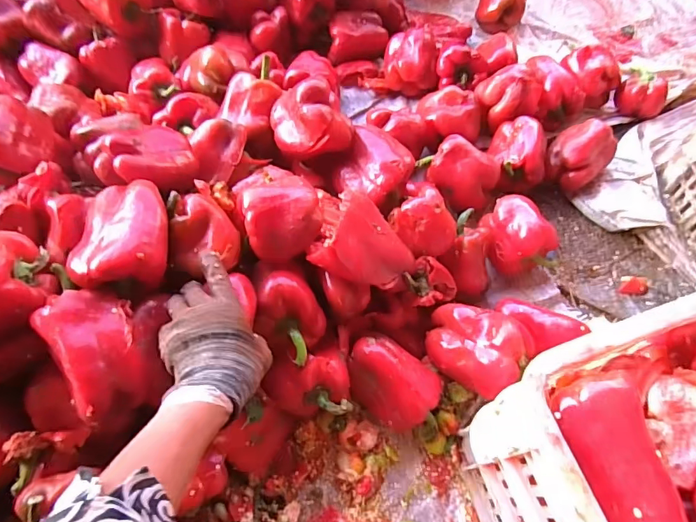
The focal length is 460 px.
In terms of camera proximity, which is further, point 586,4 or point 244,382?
point 586,4

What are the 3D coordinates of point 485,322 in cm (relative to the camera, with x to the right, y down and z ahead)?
(15.9, 7.1, 53.3)

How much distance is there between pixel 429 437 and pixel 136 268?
1.253 ft

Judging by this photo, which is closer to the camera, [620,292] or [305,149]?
[305,149]

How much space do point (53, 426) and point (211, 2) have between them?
0.687 m

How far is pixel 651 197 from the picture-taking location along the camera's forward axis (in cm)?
71.3

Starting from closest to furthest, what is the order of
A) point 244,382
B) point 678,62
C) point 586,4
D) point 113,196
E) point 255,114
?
point 244,382 < point 113,196 < point 255,114 < point 678,62 < point 586,4

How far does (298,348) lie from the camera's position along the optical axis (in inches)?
19.87

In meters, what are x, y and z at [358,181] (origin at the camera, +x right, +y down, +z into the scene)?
(0.014, -0.105, 0.608)

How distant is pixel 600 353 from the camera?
33.4cm

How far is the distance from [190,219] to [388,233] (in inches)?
8.86

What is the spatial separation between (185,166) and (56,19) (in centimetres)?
45.1

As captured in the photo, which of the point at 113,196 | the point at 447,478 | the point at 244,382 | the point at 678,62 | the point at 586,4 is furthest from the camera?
the point at 586,4

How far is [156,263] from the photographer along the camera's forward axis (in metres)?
0.458

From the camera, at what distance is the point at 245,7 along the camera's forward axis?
2.759ft

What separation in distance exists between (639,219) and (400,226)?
0.387 metres

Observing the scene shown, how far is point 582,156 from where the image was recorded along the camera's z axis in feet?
2.277

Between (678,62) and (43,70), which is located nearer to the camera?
(43,70)

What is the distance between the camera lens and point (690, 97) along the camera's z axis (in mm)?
822

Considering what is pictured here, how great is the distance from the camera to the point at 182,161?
1.781ft

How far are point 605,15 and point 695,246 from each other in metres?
0.574

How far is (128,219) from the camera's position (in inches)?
18.21

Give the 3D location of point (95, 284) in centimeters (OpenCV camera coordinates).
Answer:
(-23.8, 2.3, 43.2)
